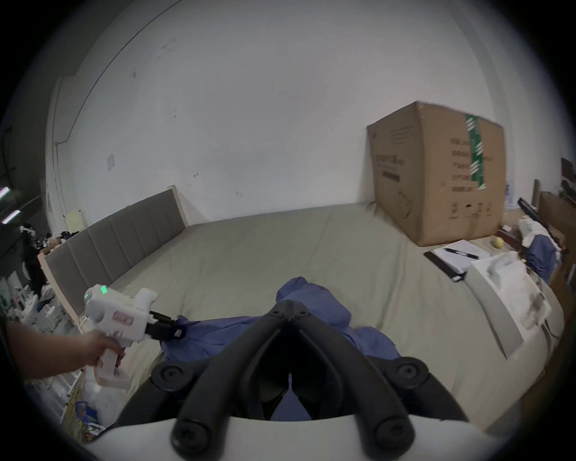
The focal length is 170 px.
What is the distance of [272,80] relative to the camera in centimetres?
81.3

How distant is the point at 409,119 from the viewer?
0.394 metres

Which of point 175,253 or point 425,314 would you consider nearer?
point 425,314

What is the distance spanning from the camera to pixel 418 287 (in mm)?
340

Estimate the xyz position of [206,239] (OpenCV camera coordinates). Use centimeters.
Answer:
(-47.0, 5.2, 92.0)

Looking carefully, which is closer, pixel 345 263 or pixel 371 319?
pixel 371 319

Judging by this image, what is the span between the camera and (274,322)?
0.081 m

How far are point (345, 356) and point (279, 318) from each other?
0.042 m

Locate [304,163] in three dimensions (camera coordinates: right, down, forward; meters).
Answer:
(0.105, -0.427, 1.027)

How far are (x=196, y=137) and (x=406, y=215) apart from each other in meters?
1.396

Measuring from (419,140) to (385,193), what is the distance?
1.483 feet

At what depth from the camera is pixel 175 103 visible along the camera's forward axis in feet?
3.025

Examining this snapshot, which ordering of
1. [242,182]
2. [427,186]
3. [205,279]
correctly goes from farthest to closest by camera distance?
[242,182] → [205,279] → [427,186]

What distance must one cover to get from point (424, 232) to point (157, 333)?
0.808 metres

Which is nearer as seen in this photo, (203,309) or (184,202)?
(203,309)

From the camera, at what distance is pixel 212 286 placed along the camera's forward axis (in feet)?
1.680

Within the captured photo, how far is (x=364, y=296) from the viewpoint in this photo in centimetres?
37.2

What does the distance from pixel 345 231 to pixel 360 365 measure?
27.31 inches

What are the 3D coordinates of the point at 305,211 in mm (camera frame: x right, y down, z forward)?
(113, -122, 1061)

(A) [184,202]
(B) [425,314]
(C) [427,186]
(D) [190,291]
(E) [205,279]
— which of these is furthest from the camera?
(A) [184,202]

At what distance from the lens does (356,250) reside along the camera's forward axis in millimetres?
560

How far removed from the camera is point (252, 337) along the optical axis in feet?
0.223

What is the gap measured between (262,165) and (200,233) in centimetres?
62.0
